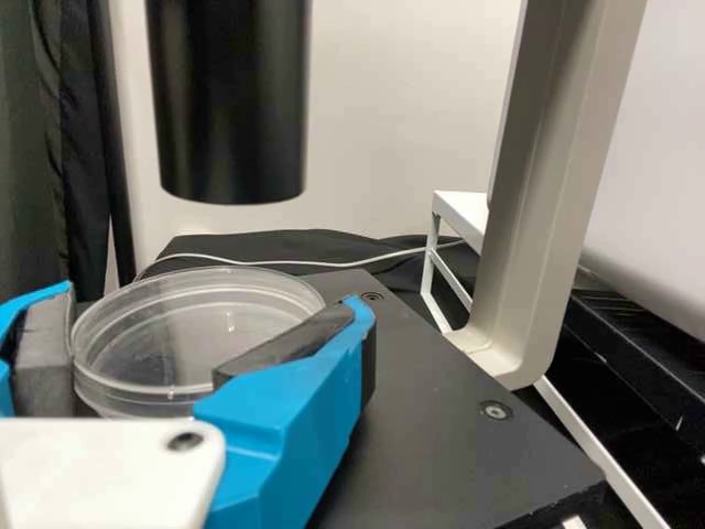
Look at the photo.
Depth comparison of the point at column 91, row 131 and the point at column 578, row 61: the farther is the point at column 91, row 131.
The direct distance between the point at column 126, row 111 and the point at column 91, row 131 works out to 0.063 m.
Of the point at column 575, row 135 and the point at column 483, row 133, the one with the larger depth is the point at column 483, row 133.
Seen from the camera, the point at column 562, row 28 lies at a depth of 0.188 m.
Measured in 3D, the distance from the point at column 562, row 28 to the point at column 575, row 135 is 0.040 m.
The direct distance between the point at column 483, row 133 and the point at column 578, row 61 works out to 0.787 m.
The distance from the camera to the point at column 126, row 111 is 0.826 m.
